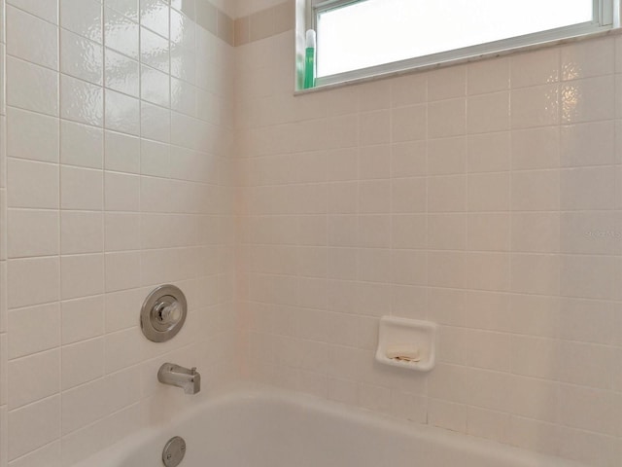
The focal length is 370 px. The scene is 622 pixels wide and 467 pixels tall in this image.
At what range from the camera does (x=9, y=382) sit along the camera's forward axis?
0.86 meters

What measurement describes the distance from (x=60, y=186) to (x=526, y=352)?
138 centimetres

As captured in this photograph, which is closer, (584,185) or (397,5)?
(584,185)

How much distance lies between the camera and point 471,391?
1.18 metres

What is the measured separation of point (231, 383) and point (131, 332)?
551 mm

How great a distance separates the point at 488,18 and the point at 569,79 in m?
0.36

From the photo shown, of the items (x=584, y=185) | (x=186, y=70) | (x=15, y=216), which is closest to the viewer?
(x=15, y=216)

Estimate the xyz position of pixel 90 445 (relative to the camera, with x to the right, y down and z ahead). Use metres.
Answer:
(-0.61, 0.59, 1.04)

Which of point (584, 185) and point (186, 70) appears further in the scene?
point (186, 70)

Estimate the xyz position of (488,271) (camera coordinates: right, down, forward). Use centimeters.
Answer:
(55, 12, 115)

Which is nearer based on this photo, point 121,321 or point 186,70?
point 121,321

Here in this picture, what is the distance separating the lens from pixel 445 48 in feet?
4.26

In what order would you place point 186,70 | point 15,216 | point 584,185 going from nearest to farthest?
point 15,216 → point 584,185 → point 186,70

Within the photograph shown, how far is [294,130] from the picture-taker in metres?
1.45

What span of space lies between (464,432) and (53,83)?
1.55 meters

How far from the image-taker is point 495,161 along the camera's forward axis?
3.72ft

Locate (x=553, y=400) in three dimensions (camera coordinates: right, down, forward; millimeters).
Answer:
(706, 485, 1083)

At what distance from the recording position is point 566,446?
3.51 ft

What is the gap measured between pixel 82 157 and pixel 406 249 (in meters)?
1.01

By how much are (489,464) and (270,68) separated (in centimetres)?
158

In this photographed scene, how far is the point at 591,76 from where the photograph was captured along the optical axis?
1.02 m

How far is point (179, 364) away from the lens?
131 cm

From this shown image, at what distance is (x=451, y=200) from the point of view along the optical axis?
3.91 ft
